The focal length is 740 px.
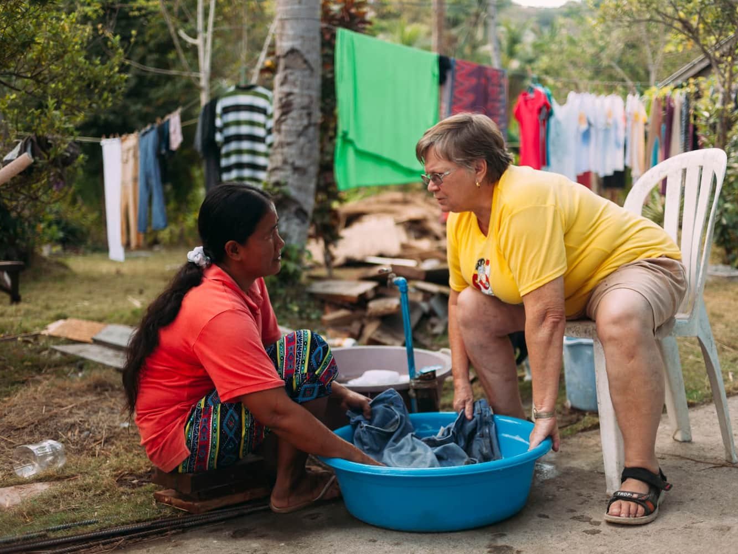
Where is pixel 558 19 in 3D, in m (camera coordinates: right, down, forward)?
(5.98, -8.09, 23.26)

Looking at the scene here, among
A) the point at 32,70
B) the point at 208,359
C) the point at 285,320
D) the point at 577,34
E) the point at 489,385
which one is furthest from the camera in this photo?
the point at 577,34

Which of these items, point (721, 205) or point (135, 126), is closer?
point (721, 205)

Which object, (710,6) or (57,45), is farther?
(710,6)

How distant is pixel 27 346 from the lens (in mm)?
4429

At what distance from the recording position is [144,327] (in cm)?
231

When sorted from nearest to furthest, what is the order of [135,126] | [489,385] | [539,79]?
1. [489,385]
2. [539,79]
3. [135,126]

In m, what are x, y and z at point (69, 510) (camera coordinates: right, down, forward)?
(-0.97, 0.76, 2.43)

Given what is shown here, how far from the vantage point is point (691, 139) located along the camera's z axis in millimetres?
7272

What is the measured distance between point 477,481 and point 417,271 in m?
3.81

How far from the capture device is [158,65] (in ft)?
39.4

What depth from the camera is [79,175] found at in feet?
15.4

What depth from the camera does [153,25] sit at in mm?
10856

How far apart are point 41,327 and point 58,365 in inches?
38.0

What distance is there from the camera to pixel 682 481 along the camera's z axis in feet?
7.94

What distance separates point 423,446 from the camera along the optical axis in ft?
8.31

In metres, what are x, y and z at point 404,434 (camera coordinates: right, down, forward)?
(0.12, 0.55, 2.61)

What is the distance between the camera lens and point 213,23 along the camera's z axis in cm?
1145

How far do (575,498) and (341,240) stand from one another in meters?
5.69

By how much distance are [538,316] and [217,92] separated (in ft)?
35.0

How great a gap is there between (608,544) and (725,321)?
288 cm

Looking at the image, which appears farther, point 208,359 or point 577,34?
point 577,34

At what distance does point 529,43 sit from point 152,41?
1798 centimetres
